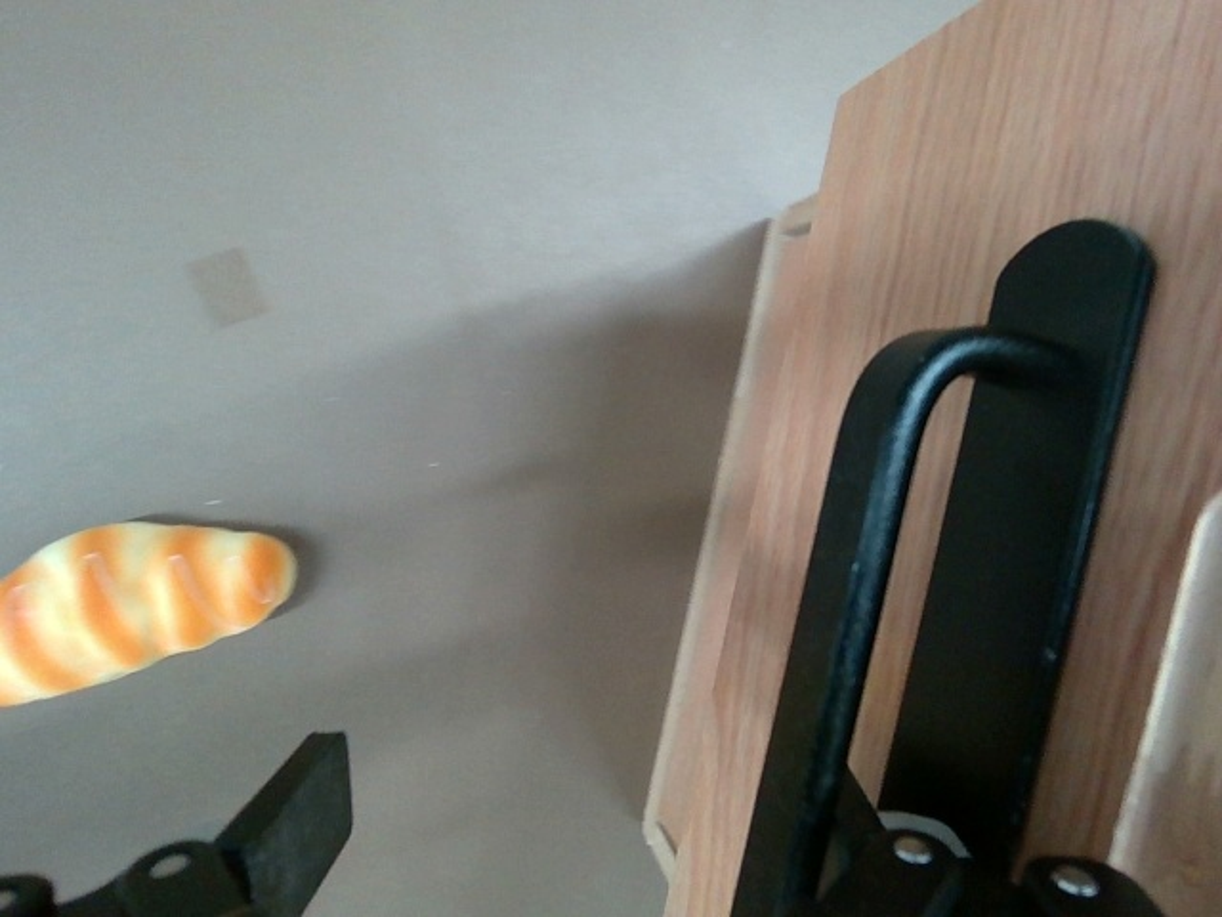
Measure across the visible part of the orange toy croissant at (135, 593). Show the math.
Physical size ≈ 5.8 cm
Edges: (112, 525), (157, 659)
Apparent size = sqrt((157 - 112)^2 + (659 - 525)^2) = 141 px
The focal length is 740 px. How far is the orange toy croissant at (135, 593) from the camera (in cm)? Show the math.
Depth = focal length * physical size / apparent size = 740 * 5.8 / 141 = 30.4 cm
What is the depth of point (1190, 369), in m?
0.117
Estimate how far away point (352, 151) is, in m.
0.322
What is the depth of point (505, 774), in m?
0.378
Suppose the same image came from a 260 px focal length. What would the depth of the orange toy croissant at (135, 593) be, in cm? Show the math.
Depth = focal length * physical size / apparent size = 260 * 5.8 / 141 = 10.7 cm
